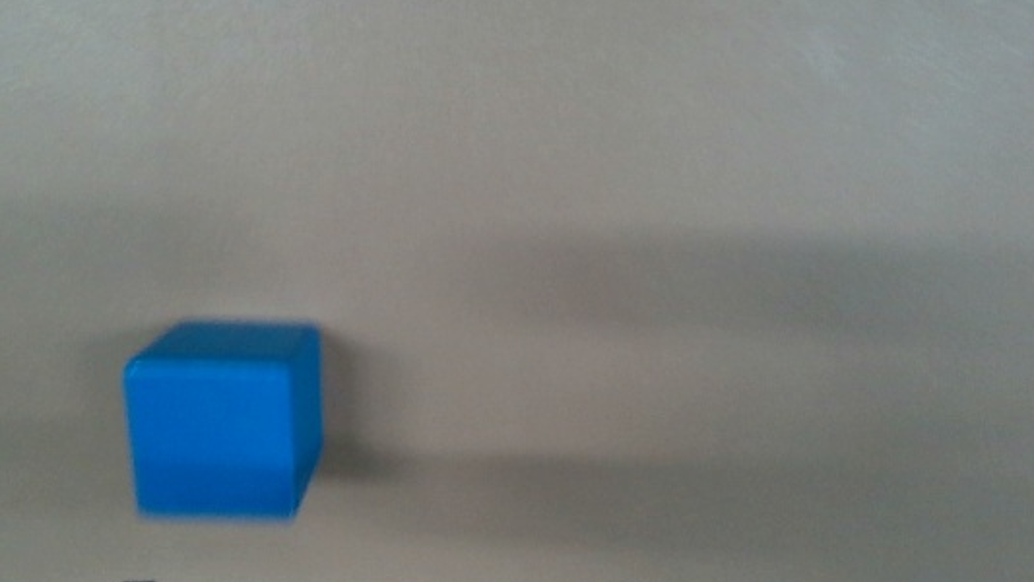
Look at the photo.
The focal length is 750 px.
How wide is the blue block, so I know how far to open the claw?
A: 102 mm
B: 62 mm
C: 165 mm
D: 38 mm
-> B
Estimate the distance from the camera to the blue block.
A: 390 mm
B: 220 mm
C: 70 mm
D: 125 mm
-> B
